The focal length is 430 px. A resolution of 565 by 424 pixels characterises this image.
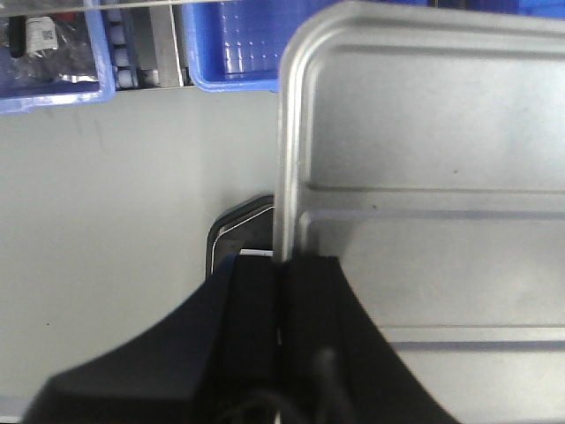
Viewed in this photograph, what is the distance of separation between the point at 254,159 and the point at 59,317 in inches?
24.47

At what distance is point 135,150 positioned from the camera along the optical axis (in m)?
0.96

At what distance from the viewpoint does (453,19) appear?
11.4 centimetres

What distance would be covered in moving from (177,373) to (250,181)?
3.103ft

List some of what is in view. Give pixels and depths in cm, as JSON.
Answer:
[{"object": "tray", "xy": [424, 159], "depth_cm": 12.2}]

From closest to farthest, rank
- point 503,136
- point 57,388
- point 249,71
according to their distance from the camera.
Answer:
point 57,388, point 503,136, point 249,71

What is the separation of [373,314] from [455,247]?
32mm

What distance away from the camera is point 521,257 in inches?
5.35

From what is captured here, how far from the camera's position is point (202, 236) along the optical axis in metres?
1.03

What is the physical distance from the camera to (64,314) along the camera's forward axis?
1039 mm

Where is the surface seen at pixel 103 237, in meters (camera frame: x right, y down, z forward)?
(-0.386, 0.099, 1.000)

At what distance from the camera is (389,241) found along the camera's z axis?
128 millimetres

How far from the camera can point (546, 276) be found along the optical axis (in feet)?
0.46

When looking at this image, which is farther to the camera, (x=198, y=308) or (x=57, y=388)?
(x=198, y=308)

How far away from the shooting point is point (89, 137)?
3.144 ft

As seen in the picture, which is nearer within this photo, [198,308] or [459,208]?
[198,308]

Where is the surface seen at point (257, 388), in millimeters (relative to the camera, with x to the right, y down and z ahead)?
(-3, 35, 78)

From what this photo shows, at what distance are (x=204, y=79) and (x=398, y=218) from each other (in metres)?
0.56
